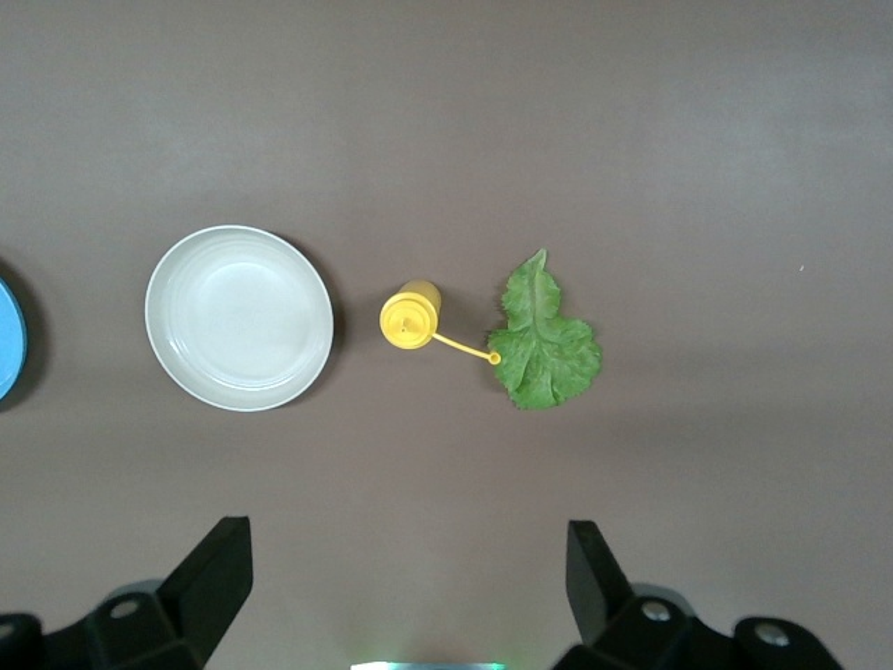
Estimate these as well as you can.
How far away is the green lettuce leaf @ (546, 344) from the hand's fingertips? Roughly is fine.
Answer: 43 centimeters
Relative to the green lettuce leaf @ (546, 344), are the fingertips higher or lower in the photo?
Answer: lower
